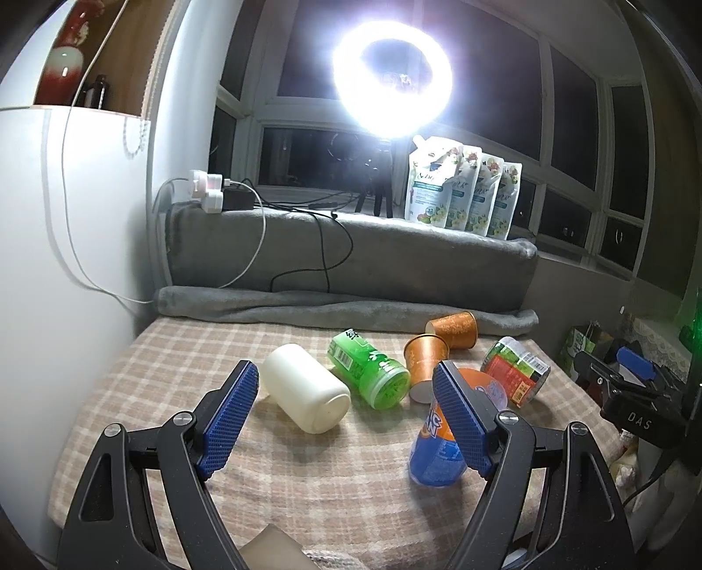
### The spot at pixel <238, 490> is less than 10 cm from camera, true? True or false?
False.

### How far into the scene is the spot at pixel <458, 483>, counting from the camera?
That's 21.8 cm.

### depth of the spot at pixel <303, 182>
116.6 cm, roughly.

